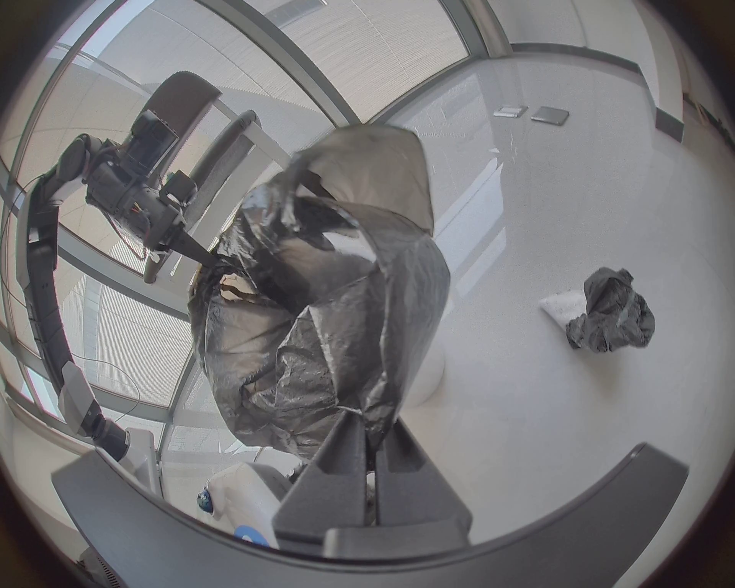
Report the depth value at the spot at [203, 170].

21.3 cm

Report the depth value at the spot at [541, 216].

32.5 cm

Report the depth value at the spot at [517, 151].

41.0 cm

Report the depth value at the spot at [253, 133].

22.6 cm

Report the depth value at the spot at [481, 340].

32.1 cm

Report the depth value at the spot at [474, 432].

26.2 cm

